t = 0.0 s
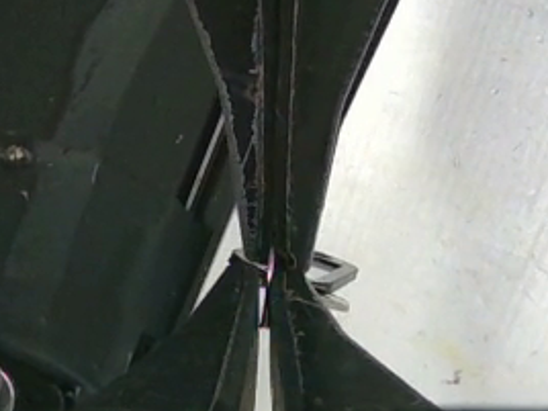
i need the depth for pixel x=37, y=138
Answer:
It's 353 mm away.
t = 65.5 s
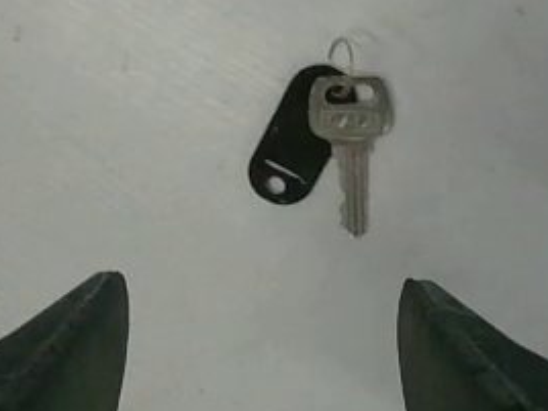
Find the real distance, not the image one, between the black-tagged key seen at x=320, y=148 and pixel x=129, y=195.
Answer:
It comes to 70 mm.
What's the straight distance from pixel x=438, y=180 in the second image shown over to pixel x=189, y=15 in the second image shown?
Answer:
Straight line: 93 mm.
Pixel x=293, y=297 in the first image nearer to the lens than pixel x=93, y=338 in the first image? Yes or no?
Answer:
Yes.
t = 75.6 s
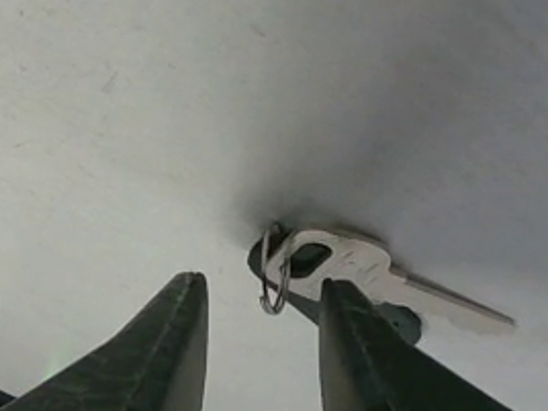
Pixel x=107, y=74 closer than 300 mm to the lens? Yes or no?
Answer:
Yes.
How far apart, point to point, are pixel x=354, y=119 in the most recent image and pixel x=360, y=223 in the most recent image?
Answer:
Best guess: 31 mm.
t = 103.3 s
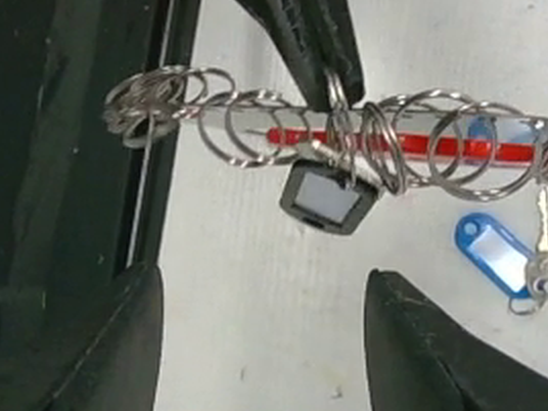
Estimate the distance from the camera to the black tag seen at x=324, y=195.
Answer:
Maybe 189 mm.
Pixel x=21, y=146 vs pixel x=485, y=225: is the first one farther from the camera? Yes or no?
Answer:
Yes.
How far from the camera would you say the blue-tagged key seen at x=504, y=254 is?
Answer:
Close to 381 mm.
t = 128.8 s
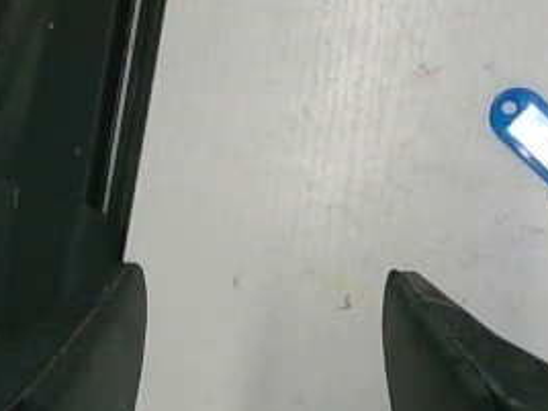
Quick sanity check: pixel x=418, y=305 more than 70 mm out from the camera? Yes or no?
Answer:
Yes.
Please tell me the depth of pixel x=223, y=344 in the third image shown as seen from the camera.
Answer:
The camera is 226 mm from pixel x=223, y=344 in the third image shown.
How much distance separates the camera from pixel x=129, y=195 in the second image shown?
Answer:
I'd say 276 mm.
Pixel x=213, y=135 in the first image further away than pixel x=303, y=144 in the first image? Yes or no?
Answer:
Yes.
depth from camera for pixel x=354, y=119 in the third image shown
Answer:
Around 121 mm.
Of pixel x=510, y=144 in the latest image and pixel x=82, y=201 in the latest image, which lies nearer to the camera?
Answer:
Pixel x=510, y=144 in the latest image.
